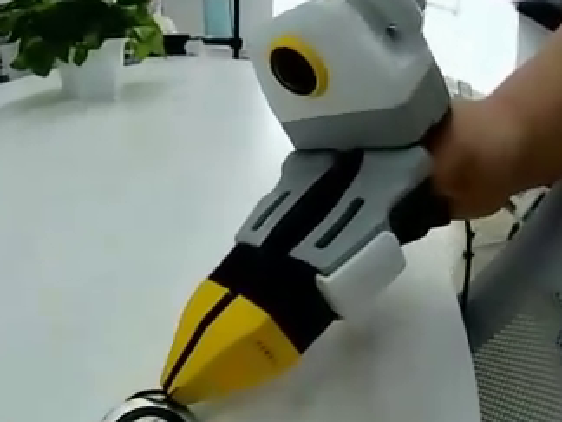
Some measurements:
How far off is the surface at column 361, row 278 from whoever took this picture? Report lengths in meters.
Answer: Approximately 0.119 meters.
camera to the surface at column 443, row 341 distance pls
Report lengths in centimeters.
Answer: Approximately 21.3 centimeters.
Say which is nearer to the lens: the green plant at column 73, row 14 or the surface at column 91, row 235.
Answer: The surface at column 91, row 235.
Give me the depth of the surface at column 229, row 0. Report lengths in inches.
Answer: Approximately 71.8 inches.
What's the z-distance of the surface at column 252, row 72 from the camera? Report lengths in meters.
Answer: Approximately 1.209 meters.
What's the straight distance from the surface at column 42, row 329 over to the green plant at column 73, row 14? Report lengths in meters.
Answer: Approximately 0.644 meters.
